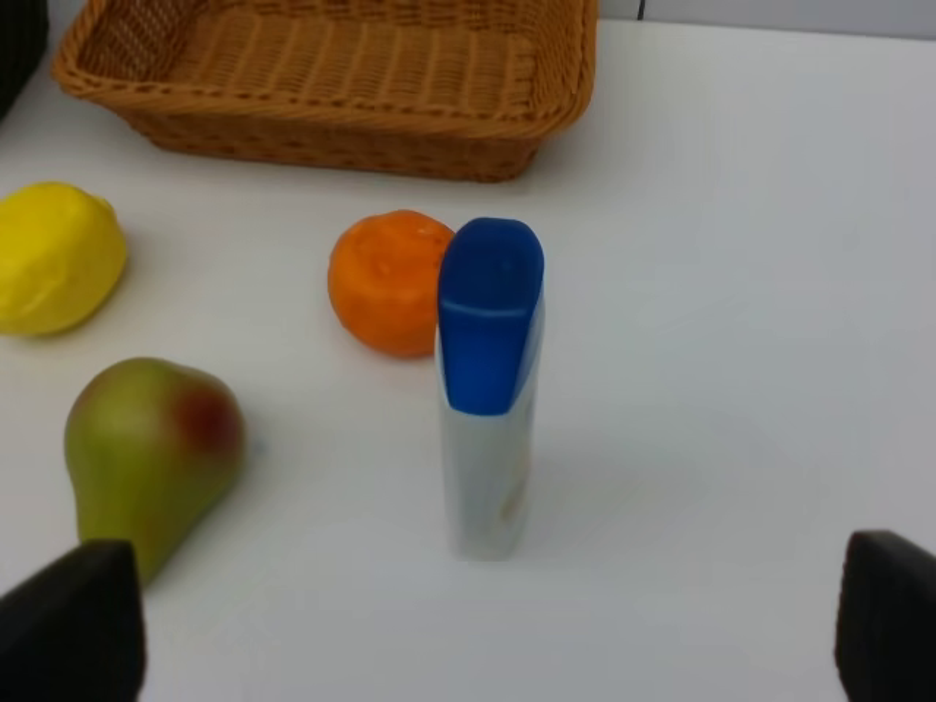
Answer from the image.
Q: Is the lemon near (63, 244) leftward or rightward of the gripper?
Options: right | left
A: left
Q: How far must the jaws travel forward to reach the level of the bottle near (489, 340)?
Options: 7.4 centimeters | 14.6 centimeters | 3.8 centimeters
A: 14.6 centimeters
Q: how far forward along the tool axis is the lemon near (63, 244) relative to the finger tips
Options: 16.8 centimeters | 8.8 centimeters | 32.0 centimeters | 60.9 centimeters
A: 32.0 centimeters
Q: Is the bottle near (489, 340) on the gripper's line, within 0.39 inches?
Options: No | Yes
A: No
